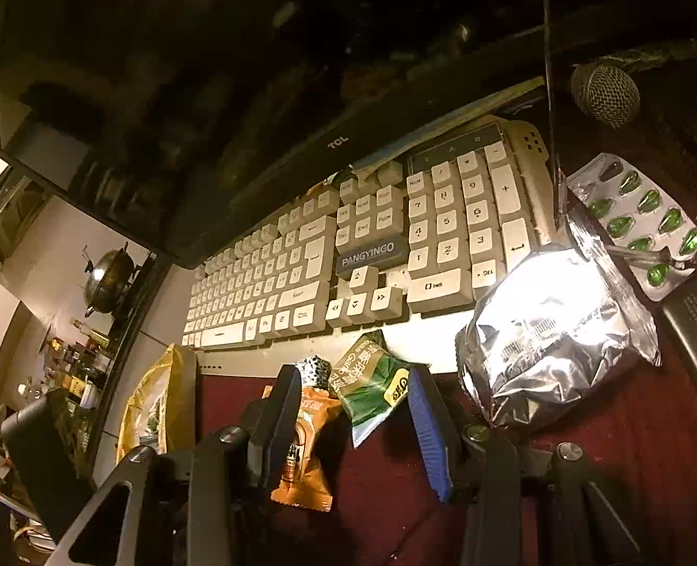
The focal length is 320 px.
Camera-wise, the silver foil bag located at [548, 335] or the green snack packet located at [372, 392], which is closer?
silver foil bag
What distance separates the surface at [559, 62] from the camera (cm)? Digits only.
14.3
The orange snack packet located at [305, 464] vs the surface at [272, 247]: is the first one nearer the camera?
yes
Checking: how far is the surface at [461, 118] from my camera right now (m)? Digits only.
0.194
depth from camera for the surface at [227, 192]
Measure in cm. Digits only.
30.6
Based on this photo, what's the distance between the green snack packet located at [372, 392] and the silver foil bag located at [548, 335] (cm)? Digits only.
8.6
